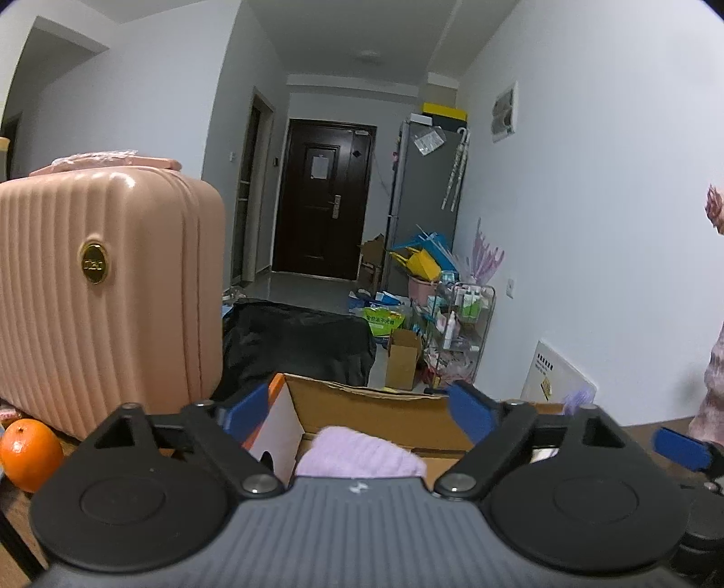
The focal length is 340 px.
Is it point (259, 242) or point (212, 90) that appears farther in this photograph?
point (259, 242)

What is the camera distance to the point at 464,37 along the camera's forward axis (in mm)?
2030

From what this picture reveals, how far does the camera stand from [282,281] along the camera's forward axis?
13.694ft

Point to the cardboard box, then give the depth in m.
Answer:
(362,402), 0.299 m

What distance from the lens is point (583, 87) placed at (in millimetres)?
900

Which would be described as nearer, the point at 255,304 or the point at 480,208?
the point at 255,304

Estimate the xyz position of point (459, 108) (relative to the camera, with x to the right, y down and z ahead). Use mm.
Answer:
(943, -1851, 2763)

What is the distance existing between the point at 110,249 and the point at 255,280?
153.72 inches

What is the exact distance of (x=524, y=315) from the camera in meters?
1.414

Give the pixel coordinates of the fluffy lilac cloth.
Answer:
(359,457)

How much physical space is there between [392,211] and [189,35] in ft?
7.508

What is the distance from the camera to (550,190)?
1.240 m

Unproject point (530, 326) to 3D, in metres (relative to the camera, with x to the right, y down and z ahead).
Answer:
(0.737, 0.106, 1.340)

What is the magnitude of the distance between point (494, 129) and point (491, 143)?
124mm

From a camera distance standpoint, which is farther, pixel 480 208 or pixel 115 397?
pixel 480 208

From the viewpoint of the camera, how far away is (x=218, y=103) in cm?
207.7

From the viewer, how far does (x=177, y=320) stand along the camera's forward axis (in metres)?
0.213

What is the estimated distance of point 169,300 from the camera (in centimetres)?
20.1

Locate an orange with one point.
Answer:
(29, 452)

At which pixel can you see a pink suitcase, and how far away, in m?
(104,289), 0.167 m

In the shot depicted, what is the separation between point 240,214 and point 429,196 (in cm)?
195.2
